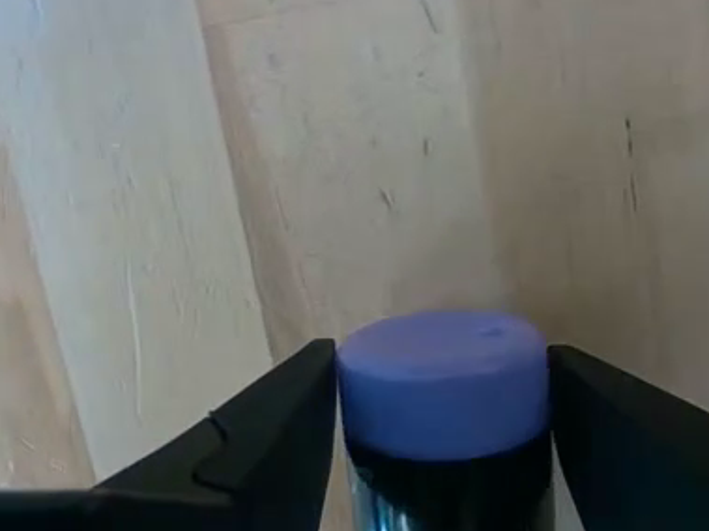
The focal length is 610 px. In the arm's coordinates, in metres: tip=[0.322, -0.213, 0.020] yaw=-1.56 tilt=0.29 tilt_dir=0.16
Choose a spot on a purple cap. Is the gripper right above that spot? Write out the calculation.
Purple cap: at (440, 378)
Spot straight below the gripper: (443, 367)
Error right in the picture ≈ -0.001 m
Error up in the picture ≈ 0.004 m
Picture right, in the arm's axes = (cos(yaw), sin(yaw)) = (cos(-1.56), sin(-1.56)) = (0.011, -1.000)
Picture up, in the arm's axes = (-sin(yaw), cos(yaw)) = (1.000, 0.011)
Move = error right × picture right + error up × picture up = -0.001 × (0.011, -1.000) + 0.004 × (1.000, 0.011) = (0.004, 0.001) m
New position = tip + move = (0.322, -0.213) + (0.004, 0.001) = (0.326, -0.212) m
Distance to move = √(0.004² + 0.001²) = 0.004 m
Lined up (within 0.02 m)? 0.004 < 0.02, so yes
